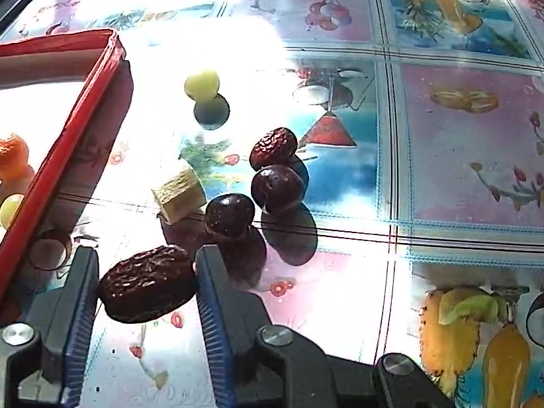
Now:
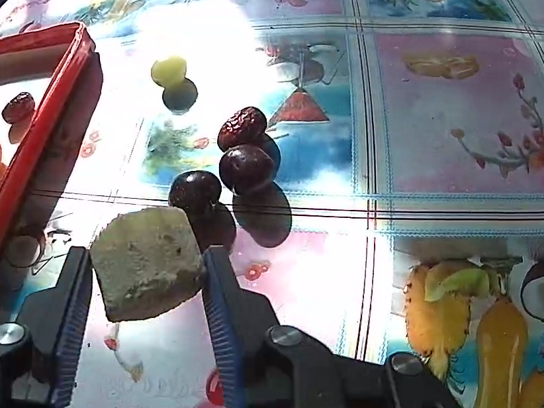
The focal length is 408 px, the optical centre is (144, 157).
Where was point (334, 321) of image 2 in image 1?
[353, 340]
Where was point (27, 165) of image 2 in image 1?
[56, 169]
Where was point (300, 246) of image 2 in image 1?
[324, 265]
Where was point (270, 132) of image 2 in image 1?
[299, 153]
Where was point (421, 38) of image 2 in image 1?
[445, 71]
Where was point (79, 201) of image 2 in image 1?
[107, 208]
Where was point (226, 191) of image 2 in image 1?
[257, 210]
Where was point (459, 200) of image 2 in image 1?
[474, 230]
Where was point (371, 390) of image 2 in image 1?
on the gripper
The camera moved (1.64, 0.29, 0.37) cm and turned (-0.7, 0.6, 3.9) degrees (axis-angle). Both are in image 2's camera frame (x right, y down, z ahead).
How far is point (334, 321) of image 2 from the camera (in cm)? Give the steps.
In image 1: (353, 340)
Lens distortion: too large to triangulate
Depth by eye ≈ 15.0 cm
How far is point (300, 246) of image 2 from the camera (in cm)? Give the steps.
In image 1: (324, 265)
Lens distortion: too large to triangulate
Depth by eye ≈ 17.8 cm
